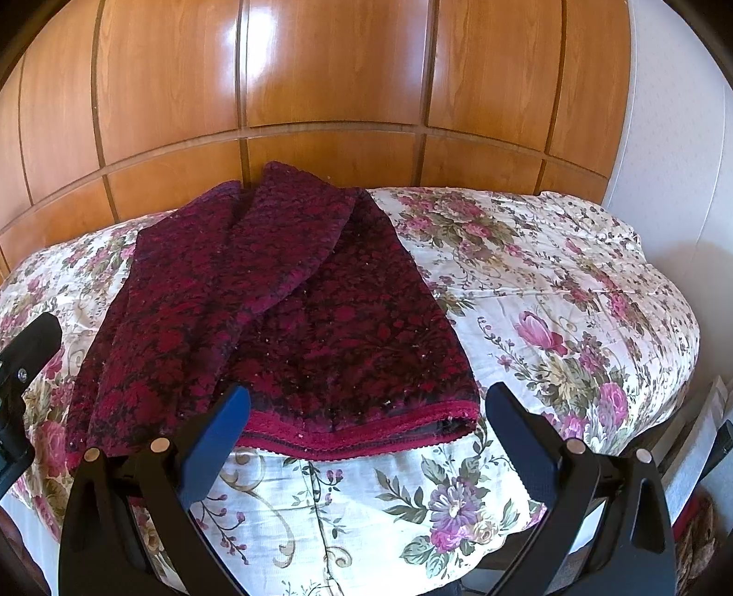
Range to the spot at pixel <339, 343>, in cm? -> Estimated at 22.9 centimetres.
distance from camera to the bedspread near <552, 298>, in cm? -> It's 32.6 centimetres away.
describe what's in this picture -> A two-fingered gripper is over a white floral sheet with a dark red patterned cloth laid on it, in front of a curved wood-panelled surface.
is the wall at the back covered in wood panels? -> Yes, wood panels.
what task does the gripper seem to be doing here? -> It looks like it's handling or folding the dark red patterned cloth.
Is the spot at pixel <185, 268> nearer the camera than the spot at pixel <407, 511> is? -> no
